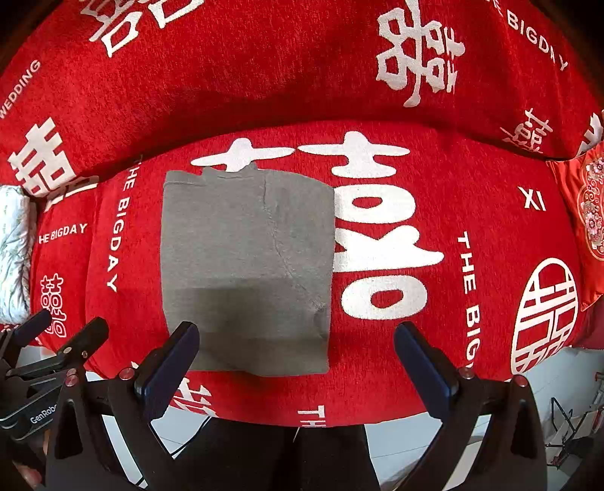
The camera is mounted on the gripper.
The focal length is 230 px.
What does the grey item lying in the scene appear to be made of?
The grey item appears to be made of soft fabric.
distance from camera to the spot at (318, 259) in cm? Digits only.
27.2
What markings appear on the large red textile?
The red textile bears white decorative East Asian characters and English lettering.
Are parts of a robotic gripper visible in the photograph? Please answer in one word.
Yes
Checking: how far is the spot at (257, 451) from my camera right now in cm? Digits only.
28.4
camera to the grey garment @ (245, 264) distance pls
Give it in cm. Digits only.
27.5
